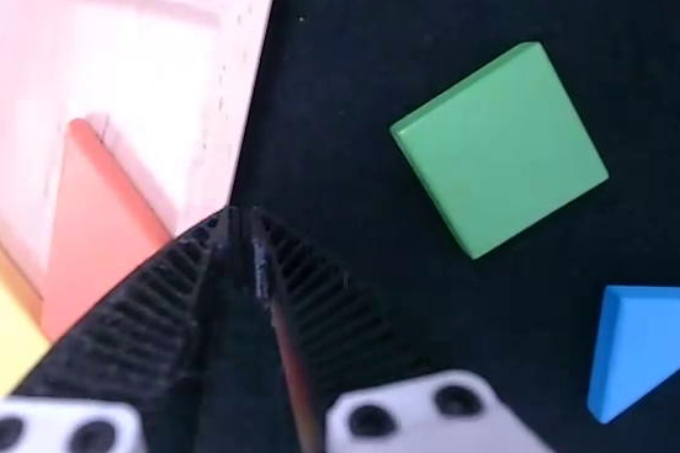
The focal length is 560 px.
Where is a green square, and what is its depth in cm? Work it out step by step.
Pixel: (499, 149)
Edges: (429, 193), (572, 106)
Apparent size = √((572 - 429)² + (193 - 106)²) = 167 px
Actual size ≈ 3.5 cm
Distance = focal length × actual size / apparent size = 560 × 3.5 / 167 = 11.7 cm
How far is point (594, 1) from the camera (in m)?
0.124
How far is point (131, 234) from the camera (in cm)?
12.3
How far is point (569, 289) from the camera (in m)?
0.138
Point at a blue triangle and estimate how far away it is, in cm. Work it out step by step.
Pixel: (642, 337)
Edges: (636, 402), (642, 286)
Apparent size = √((642 - 636)² + (402 - 286)²) = 116 px
Actual size ≈ 2.8 cm
Distance = focal length × actual size / apparent size = 560 × 2.8 / 116 = 13.5 cm
